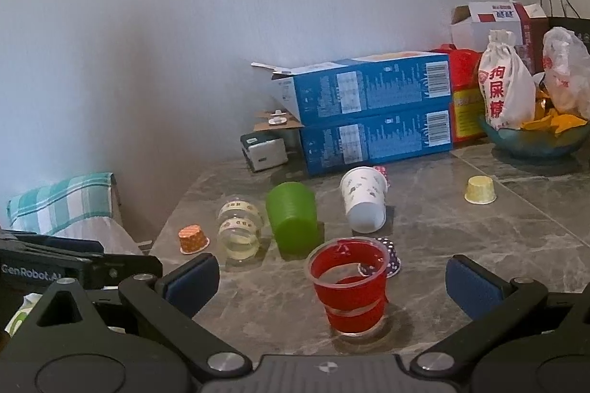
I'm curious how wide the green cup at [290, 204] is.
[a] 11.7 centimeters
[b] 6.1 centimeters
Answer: [b]
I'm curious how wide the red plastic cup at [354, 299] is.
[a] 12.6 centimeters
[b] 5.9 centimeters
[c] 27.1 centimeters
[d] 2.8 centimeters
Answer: [b]
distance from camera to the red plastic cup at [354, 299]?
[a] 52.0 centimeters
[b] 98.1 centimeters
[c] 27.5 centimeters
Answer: [c]
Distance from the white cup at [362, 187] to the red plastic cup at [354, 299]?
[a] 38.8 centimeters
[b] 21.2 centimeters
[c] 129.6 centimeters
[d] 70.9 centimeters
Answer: [b]
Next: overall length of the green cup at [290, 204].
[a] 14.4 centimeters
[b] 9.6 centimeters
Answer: [b]
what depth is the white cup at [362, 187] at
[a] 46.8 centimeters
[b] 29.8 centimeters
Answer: [a]
